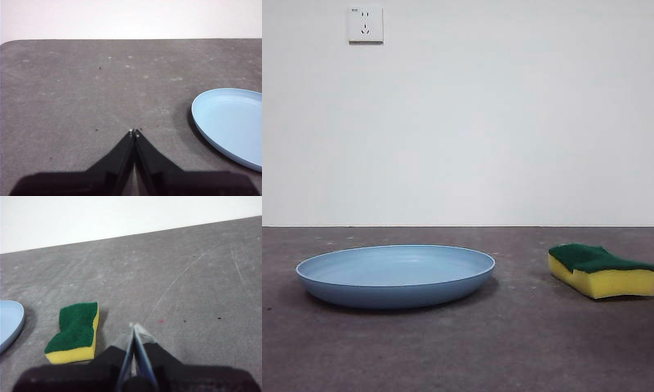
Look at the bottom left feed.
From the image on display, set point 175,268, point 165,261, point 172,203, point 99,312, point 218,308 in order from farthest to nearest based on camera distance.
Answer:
point 172,203 > point 165,261 > point 175,268 > point 99,312 > point 218,308

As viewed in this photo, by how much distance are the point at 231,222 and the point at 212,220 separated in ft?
0.216

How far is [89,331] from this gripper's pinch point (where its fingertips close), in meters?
0.160

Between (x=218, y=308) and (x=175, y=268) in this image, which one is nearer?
(x=218, y=308)

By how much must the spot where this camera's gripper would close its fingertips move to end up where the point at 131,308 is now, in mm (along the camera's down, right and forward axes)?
(3, -6, 218)

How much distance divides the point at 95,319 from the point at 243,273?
12.24 inches

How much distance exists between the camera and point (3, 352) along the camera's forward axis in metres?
0.311

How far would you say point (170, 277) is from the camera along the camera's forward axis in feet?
1.381

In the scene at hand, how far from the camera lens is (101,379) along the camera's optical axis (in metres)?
0.053

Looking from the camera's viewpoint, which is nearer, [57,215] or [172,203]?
[172,203]

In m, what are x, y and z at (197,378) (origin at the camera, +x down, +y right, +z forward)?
(0.025, 0.018, 0.054)

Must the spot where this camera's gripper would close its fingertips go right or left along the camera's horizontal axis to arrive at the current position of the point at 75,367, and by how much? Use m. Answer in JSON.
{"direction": "left", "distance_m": 0.018}

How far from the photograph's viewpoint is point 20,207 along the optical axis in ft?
2.404

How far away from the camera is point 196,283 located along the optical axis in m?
0.384

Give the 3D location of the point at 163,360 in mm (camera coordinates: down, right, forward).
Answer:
(30, 13, 83)

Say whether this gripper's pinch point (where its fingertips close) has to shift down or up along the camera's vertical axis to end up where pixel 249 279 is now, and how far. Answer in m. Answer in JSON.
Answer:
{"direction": "up", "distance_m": 0.052}

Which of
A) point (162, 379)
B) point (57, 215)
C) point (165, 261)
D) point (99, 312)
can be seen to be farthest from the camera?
point (57, 215)

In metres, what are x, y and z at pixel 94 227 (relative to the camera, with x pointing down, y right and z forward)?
(-0.270, -0.160, 0.752)

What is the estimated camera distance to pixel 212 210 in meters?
0.683

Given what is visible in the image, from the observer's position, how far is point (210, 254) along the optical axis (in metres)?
0.482

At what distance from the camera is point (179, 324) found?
0.970ft

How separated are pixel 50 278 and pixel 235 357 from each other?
0.486 m

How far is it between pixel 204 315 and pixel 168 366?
267 millimetres

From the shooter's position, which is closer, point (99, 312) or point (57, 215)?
point (99, 312)

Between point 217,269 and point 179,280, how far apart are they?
0.294ft

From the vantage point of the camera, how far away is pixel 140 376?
0.095 m

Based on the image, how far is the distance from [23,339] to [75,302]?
0.120 meters
